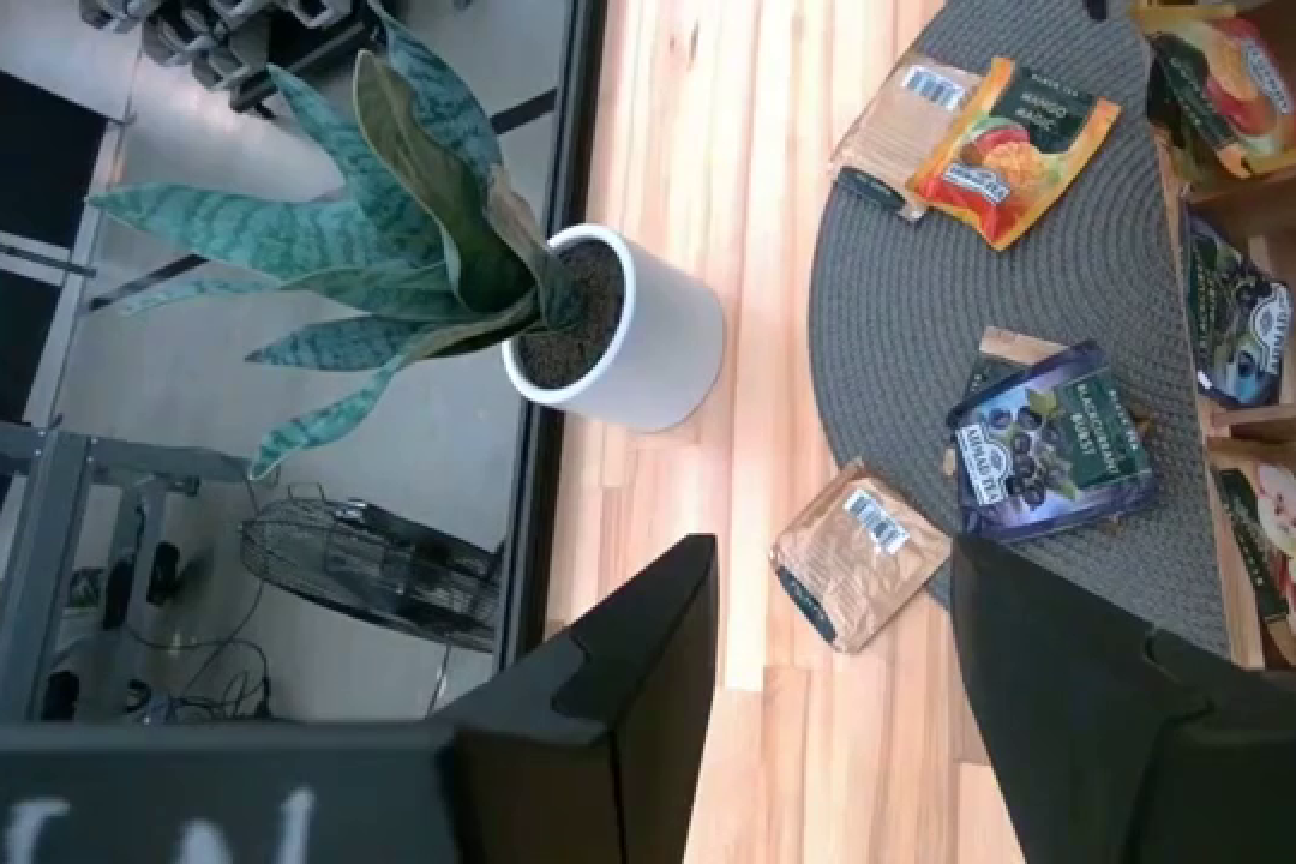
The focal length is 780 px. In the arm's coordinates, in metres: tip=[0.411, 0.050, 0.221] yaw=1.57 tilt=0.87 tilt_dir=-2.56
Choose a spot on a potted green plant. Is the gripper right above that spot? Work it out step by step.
Potted green plant: at (421, 250)
Where the gripper would land: (1133, 659)
Offset right in the image ≈ -0.217 m
Offset up in the image ≈ 0.163 m
Image right, in the arm's axes = (cos(yaw), sin(yaw)) = (cos(1.57), sin(1.57)) = (0.001, 1.000)
Image up, in the arm's axes = (-sin(yaw), cos(yaw)) = (-1.000, 0.001)
Move = offset right × image right + offset up × image up = -0.217 × (0.001, 1.000) + 0.163 × (-1.000, 0.001) = (-0.163, -0.217) m
Goal = tip + move = (0.411, 0.050) + (-0.163, -0.217) = (0.248, -0.167) m
Length of the move = √((-0.163)² + (-0.217)²) = 0.271 m
Lined up (within 0.02 m)? 0.271 ≥ 0.02, so no
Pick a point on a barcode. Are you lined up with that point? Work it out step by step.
Barcode: at (886, 531)
Where the gripper would land: (1133, 659)
Offset right in the image ≈ -0.089 m
Offset up in the image ≈ 0.058 m
Image right, in the arm's axes = (cos(yaw), sin(yaw)) = (cos(1.57), sin(1.57)) = (0.001, 1.000)
Image up, in the arm's axes = (-sin(yaw), cos(yaw)) = (-1.000, 0.001)
Move = offset right × image right + offset up × image up = -0.089 × (0.001, 1.000) + 0.058 × (-1.000, 0.001) = (-0.058, -0.089) m
Goal = tip + move = (0.411, 0.050) + (-0.058, -0.089) = (0.353, -0.039) m
Length of the move = √((-0.058)² + (-0.089)²) = 0.106 m
Lined up (within 0.02 m)? 0.106 ≥ 0.02, so no
